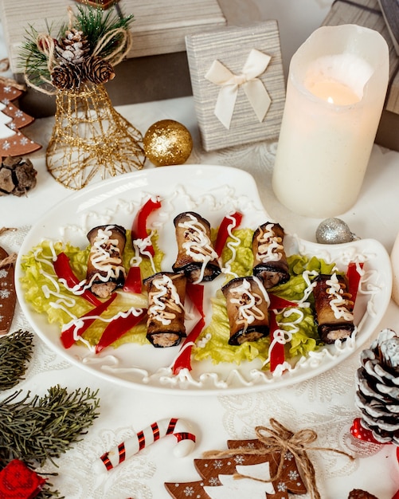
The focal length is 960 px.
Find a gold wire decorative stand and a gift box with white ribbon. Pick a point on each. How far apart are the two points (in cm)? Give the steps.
Gold wire decorative stand: at (91, 139), depth ≈ 74.5 cm
Gift box with white ribbon: at (236, 84), depth ≈ 75.7 cm
Offset across the image ≈ 12.3 cm
Depth offset = 75.7 - 74.5 = 1.2 cm
Distance = sqrt(offset across the image^2 + depth offset^2) = sqrt(12.3^2 + 1.2^2) = 12.4 cm
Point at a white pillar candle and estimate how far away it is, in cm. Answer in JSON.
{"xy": [330, 119], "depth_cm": 66.2}
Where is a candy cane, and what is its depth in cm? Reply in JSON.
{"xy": [150, 438], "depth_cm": 60.5}
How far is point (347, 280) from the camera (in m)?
0.673
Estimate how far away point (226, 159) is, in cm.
79.4
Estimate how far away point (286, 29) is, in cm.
92.2
